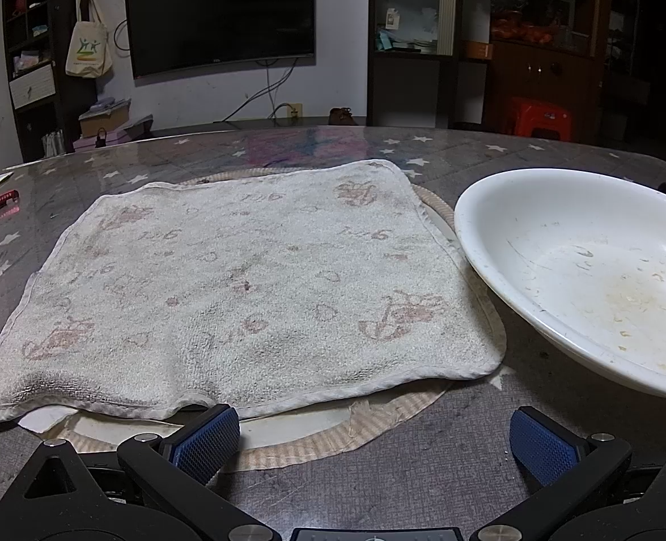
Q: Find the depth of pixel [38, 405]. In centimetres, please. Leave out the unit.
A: 15.8
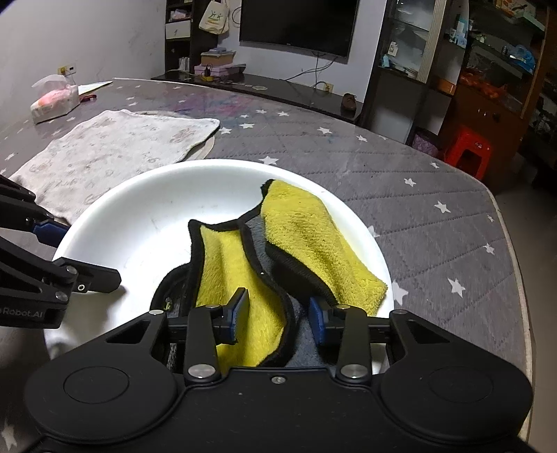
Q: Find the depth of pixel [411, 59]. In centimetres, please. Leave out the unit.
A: 129.7
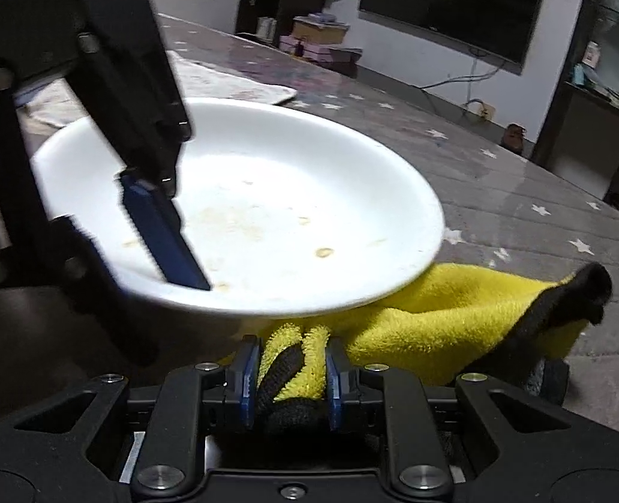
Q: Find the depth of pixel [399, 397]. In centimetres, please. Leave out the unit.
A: 8.5
